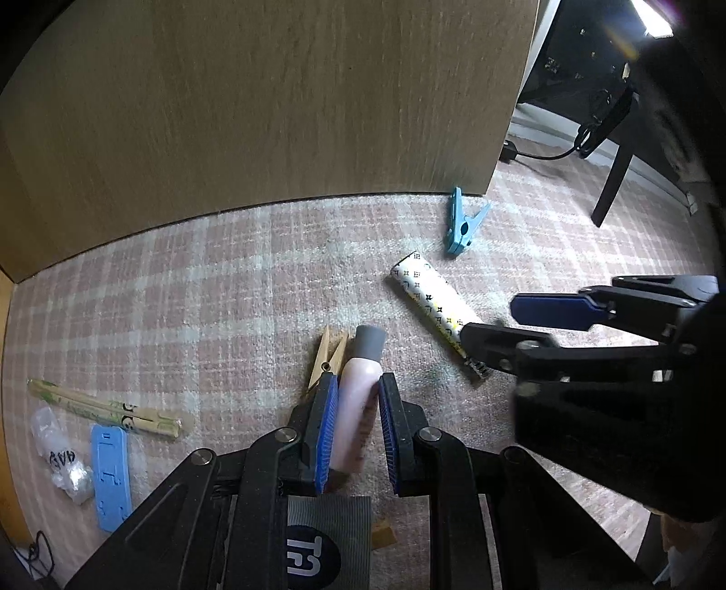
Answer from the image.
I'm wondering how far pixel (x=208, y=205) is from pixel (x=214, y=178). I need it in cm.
2.4 centimeters.
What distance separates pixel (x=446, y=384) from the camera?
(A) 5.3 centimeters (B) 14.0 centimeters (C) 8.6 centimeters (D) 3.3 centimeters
(B)
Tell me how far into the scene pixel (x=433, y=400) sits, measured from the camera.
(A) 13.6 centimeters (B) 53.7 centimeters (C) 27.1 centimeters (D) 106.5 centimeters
(A)
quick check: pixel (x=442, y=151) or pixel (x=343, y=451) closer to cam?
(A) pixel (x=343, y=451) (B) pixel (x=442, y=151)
(A)
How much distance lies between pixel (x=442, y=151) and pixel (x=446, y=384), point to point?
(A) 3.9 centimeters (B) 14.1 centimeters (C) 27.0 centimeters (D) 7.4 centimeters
(B)
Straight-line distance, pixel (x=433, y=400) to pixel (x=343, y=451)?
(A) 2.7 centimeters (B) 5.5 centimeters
(B)
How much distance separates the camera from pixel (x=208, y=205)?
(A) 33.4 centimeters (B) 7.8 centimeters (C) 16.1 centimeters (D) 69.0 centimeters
(C)
